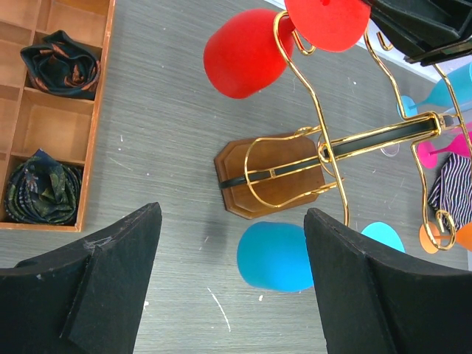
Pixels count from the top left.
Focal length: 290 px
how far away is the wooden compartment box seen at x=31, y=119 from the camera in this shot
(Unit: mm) around 390 mm
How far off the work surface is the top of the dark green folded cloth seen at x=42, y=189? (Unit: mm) around 84 mm
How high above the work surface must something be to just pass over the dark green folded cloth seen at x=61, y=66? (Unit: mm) around 78 mm
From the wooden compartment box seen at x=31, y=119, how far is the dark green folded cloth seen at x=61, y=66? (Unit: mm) around 87 mm
